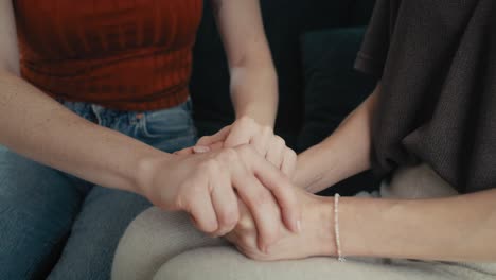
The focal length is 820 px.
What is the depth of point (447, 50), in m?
0.77
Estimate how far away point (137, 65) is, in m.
0.97
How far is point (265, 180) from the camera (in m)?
0.74
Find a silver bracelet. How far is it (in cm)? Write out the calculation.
Location: (337, 227)
Edges: (335, 194), (340, 261)
Apparent size = sqrt((340 - 335)**2 + (261 - 194)**2) = 67 px
Actual size ~ 6.0 cm
Distance = focal length * actual size / apparent size = 820 * 6.0 / 67 = 73.4 cm
